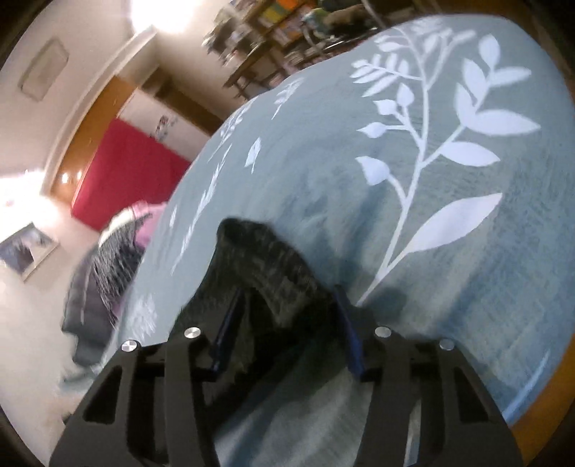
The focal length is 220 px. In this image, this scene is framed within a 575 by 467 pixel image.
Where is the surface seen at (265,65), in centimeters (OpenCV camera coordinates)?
(-26.3, -230.7, 235.2)

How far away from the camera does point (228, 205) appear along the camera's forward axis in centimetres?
30.6

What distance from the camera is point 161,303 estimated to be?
1.244 ft

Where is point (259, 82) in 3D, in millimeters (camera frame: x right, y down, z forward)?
(-398, -2393, 2843)

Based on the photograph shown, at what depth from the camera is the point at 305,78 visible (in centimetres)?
35.3

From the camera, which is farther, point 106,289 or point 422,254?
point 106,289

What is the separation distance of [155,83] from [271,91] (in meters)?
5.53

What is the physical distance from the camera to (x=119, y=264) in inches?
38.17

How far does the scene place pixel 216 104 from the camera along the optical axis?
14.313 ft

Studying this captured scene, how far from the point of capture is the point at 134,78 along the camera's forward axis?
301.3cm

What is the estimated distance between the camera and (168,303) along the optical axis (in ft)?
1.12

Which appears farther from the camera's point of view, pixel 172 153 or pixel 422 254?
pixel 172 153

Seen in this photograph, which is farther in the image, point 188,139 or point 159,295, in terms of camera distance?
point 188,139

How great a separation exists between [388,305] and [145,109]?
14.197 feet

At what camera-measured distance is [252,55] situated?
1852mm

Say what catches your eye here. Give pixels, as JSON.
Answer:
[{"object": "wooden floor", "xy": [539, 406]}]

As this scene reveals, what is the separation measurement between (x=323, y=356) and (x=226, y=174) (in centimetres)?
37.2

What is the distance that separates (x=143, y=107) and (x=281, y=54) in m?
2.63
